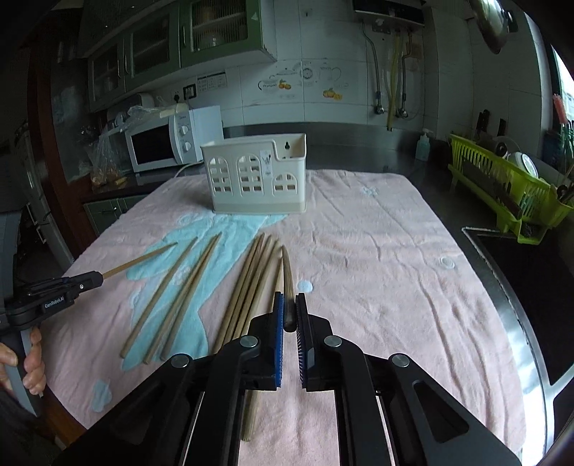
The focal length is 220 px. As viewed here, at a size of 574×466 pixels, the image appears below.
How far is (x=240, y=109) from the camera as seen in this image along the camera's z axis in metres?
1.03

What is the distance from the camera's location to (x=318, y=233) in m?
0.36

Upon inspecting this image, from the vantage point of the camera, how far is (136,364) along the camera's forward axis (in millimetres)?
181

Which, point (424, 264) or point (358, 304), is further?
point (424, 264)

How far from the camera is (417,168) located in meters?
0.74

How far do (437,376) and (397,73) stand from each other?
1.23 m

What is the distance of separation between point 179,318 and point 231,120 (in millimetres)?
1153

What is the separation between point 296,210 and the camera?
42.1cm

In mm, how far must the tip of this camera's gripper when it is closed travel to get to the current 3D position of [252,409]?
117

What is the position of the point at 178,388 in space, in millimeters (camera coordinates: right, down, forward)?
(-31, 41, 48)

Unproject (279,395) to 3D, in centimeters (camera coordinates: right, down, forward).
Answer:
(-0.6, 13.6, 16.5)

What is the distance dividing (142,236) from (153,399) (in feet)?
1.44

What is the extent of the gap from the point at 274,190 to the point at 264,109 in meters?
0.88

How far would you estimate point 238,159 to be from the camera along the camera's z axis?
36.9cm

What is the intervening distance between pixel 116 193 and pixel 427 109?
161.7cm

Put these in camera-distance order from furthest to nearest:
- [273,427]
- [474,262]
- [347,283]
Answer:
[474,262]
[347,283]
[273,427]

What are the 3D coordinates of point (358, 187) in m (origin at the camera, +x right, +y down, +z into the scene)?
(0.181, -0.140, 0.518)

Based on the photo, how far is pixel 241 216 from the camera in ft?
1.39

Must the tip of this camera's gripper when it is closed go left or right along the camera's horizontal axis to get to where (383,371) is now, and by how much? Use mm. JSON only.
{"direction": "right", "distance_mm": 32}

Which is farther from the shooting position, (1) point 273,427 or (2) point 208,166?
(2) point 208,166

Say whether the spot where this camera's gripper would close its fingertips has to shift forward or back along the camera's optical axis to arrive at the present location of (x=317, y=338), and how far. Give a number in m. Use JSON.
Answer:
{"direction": "back", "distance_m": 0.053}

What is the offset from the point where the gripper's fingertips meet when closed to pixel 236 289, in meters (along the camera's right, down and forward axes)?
(-0.064, 0.021, 0.142)

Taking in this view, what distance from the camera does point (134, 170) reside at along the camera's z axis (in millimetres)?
933

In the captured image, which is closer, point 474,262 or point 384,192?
point 474,262

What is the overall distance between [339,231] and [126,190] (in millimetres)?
959

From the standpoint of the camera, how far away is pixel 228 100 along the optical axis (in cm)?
99.7

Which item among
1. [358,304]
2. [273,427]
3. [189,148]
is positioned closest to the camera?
[273,427]
